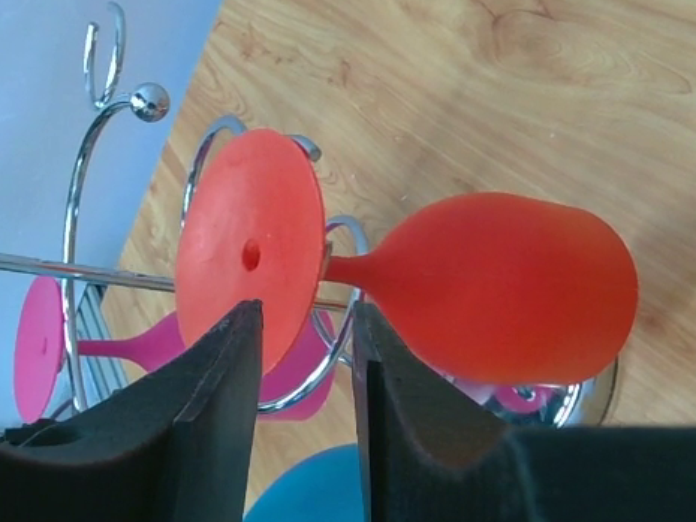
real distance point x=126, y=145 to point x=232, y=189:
71.2 cm
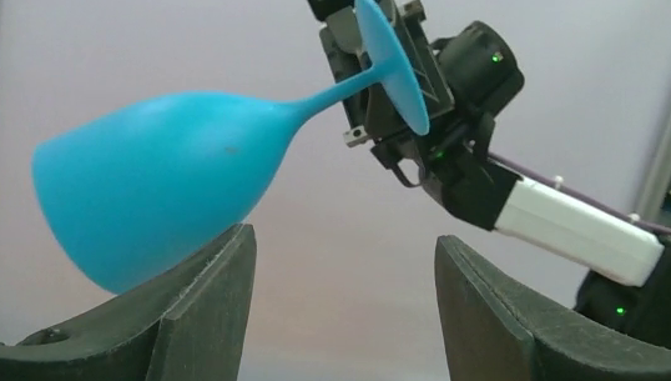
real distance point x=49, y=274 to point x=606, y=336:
93.2 cm
